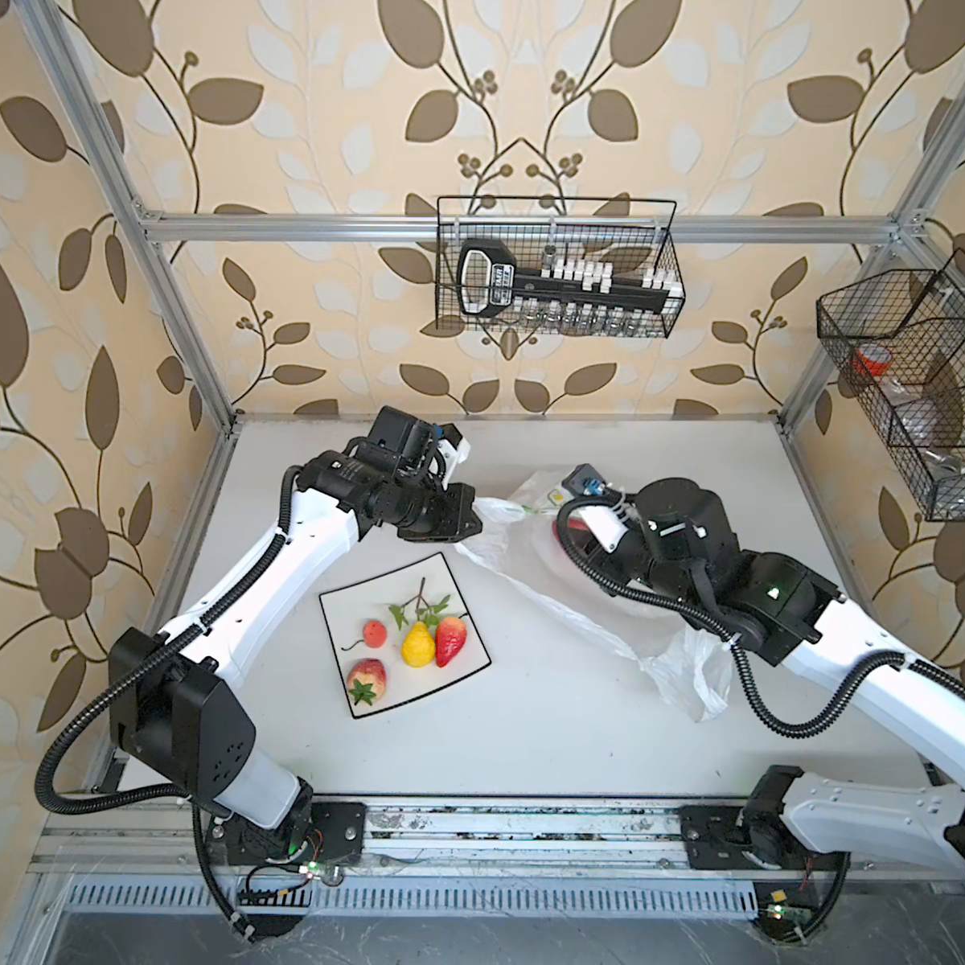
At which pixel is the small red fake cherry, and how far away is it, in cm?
(375, 633), 90.0 cm
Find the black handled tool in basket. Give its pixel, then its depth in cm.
(489, 279), 85.7 cm
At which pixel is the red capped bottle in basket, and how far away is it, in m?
(871, 359), 0.892 m
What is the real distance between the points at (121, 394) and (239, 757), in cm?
66.9
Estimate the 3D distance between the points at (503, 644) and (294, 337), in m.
0.682
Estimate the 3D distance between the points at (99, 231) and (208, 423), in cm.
43.4
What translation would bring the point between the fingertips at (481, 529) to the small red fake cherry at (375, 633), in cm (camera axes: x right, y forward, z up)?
-15.8, 11.3, -16.7
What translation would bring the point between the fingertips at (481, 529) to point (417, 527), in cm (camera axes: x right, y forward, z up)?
-7.5, -10.7, 1.2
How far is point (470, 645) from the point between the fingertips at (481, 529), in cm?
22.2
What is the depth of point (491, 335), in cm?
111.9
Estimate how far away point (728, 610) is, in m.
0.492
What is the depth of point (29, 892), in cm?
72.5
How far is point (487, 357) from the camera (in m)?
1.149
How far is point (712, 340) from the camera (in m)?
1.119
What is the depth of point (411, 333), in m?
1.115
